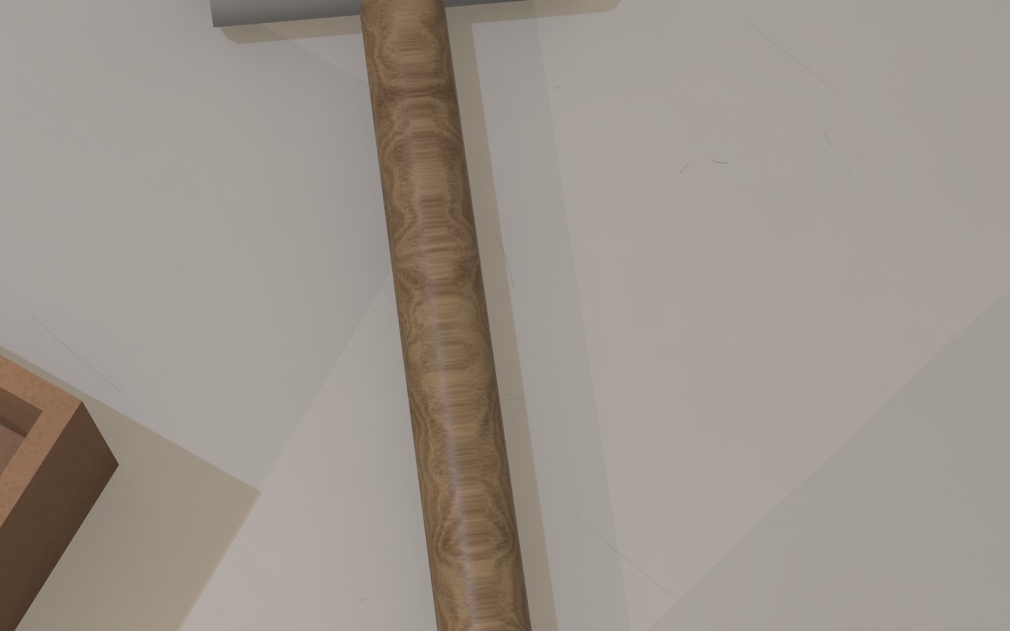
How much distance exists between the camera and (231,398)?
508 mm

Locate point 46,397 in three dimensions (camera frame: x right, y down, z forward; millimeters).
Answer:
(-107, 19, 426)

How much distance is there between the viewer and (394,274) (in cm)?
50.7

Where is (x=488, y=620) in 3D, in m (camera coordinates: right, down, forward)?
(-0.004, 0.079, 0.471)

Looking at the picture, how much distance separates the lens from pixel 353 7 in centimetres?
52.8

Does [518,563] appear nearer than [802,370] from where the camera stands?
Yes

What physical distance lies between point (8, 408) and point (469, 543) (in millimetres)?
123

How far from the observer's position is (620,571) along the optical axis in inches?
19.83

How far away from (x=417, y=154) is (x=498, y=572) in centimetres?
11.8

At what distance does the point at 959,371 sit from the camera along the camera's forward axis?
0.53 metres

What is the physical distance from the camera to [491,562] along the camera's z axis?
1.561 feet

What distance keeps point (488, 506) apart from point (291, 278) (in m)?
0.09

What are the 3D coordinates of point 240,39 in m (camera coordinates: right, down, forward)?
(-0.078, -0.082, 0.538)

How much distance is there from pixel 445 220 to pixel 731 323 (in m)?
0.09

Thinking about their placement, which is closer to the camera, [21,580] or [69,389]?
[21,580]

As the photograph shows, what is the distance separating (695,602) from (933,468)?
0.263 feet

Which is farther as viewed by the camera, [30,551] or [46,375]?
[46,375]

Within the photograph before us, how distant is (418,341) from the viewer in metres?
0.49

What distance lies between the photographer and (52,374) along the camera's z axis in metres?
0.51

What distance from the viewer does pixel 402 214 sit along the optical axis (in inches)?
19.84

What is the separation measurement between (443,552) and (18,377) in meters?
0.12
